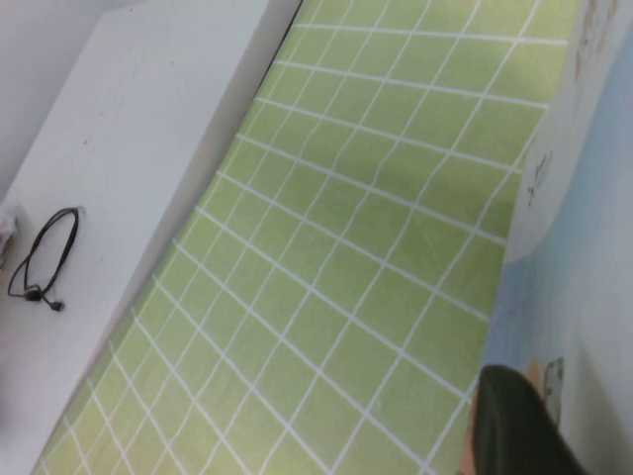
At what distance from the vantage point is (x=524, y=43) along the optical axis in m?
0.37

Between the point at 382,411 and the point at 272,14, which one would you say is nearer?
the point at 382,411

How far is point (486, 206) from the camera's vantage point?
1.120 feet

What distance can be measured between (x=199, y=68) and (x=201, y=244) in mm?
283

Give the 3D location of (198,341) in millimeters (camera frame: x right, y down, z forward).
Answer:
(-94, 74, 486)

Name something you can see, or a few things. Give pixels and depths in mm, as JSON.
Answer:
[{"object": "white ledge", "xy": [130, 149], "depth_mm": 766}]

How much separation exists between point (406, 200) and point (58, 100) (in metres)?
0.90

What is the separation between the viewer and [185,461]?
0.43 meters

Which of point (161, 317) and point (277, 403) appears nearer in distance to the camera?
point (277, 403)

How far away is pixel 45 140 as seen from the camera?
1037 millimetres

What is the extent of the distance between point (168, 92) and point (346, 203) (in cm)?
42.6

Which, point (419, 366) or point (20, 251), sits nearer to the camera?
point (419, 366)

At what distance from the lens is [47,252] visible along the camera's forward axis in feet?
2.65

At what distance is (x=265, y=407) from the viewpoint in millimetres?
394

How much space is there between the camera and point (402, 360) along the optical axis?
33.4 centimetres

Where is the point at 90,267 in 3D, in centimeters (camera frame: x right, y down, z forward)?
(-25.8, 2.0, 69.7)

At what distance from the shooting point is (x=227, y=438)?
408 millimetres

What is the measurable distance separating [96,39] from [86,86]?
137 millimetres
